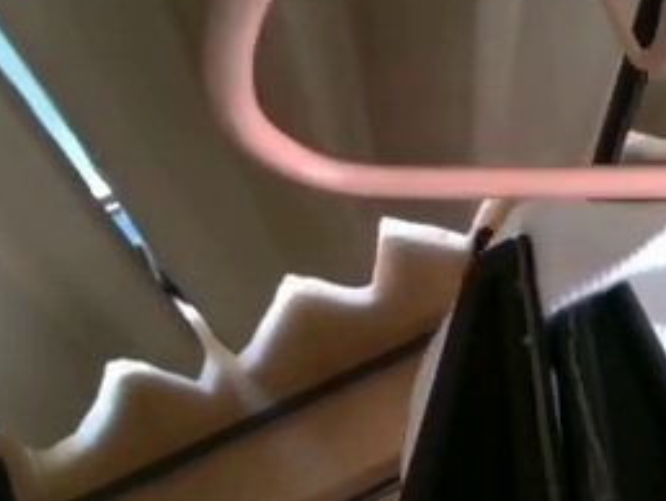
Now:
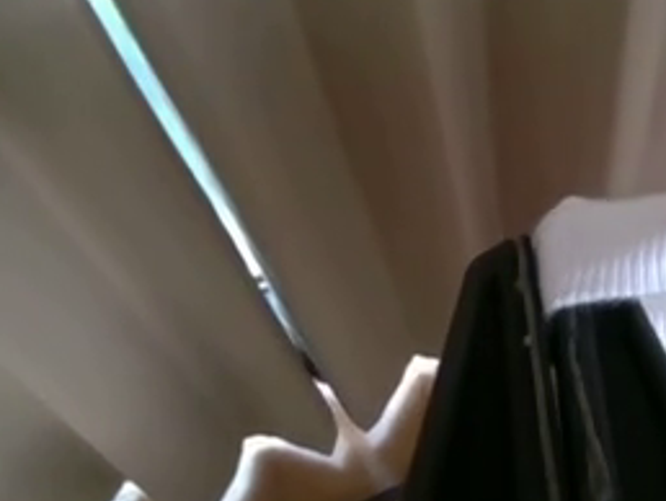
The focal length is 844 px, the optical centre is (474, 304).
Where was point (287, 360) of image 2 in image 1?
[145, 281]
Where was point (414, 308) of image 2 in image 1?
[281, 230]
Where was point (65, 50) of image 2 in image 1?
out of view
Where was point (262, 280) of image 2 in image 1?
[109, 201]
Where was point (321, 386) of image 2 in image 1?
[184, 307]
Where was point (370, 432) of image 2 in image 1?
[241, 355]
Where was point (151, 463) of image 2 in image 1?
out of view
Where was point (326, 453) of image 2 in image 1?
[194, 376]
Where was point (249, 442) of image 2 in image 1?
[111, 367]
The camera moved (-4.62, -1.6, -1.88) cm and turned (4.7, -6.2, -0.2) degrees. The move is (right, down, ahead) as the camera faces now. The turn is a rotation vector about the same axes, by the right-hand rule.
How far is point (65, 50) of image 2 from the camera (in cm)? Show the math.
In image 1: out of view, so can't triangulate
Estimated depth ≈ 55.3 cm
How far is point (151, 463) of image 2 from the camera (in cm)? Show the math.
In image 1: out of view, so can't triangulate
Estimated depth ≈ 103.0 cm
